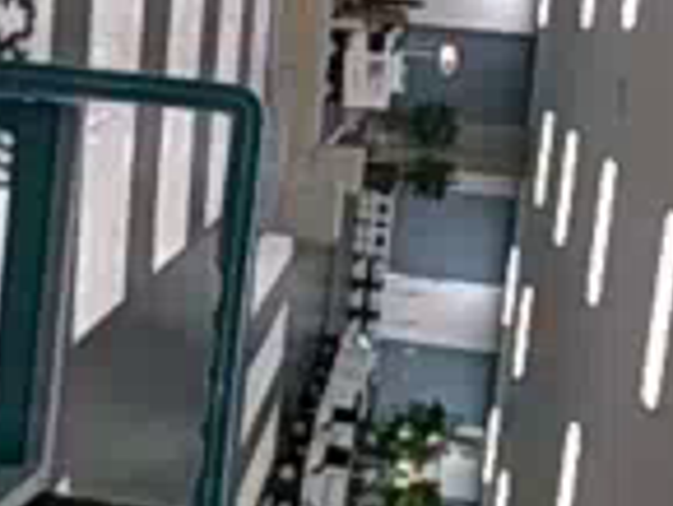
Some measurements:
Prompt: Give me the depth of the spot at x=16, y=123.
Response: 1.6 feet.

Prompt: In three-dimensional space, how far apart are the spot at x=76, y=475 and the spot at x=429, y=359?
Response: 31.8 feet.

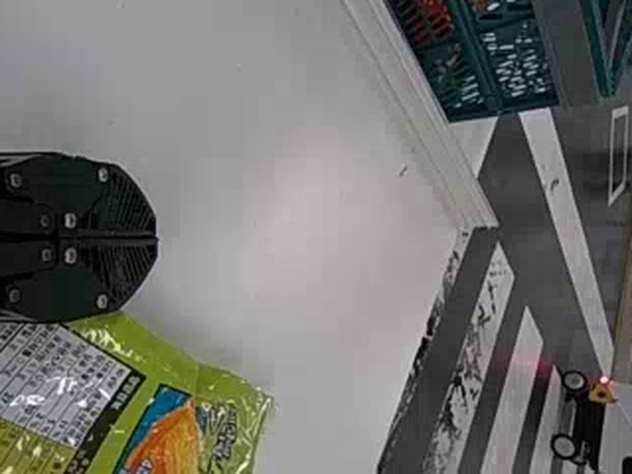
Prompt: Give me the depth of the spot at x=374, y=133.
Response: 1.3 feet.

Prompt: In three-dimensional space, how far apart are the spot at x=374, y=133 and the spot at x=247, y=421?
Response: 0.9 feet.

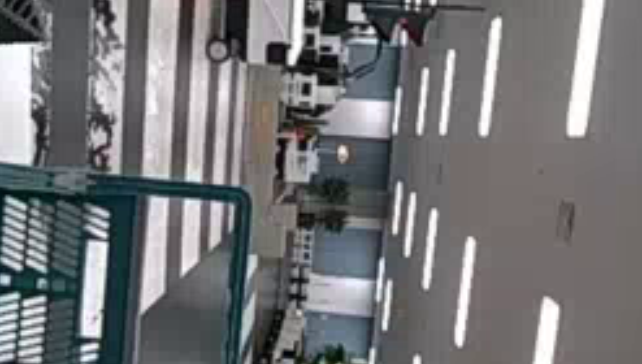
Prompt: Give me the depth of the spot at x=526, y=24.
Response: 17.7 feet.

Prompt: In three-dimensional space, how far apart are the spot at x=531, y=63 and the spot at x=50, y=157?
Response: 14.2 feet.

